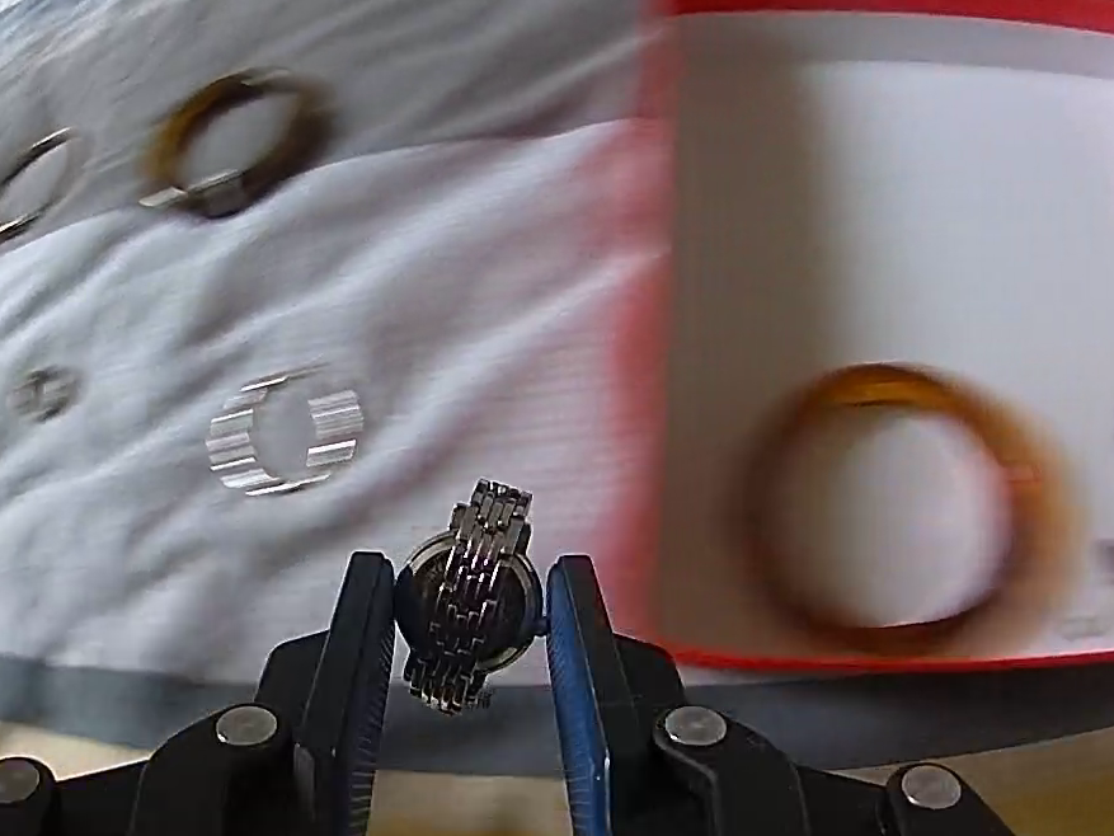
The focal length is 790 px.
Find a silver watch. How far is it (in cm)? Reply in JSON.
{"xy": [469, 613], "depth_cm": 11.5}
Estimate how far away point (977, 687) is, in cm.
15.0
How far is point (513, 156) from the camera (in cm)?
25.8
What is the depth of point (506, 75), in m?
0.278
